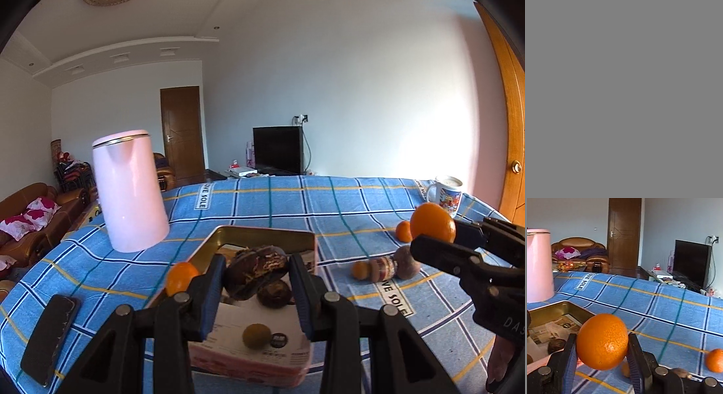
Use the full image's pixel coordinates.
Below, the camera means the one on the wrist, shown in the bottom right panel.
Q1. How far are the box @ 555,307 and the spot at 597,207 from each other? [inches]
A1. 168.7 in

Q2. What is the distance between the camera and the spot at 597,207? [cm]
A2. 392.0 cm

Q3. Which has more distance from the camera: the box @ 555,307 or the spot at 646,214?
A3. The spot at 646,214

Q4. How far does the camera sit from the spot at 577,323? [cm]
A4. 35.8 cm

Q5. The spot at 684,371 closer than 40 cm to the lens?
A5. Yes

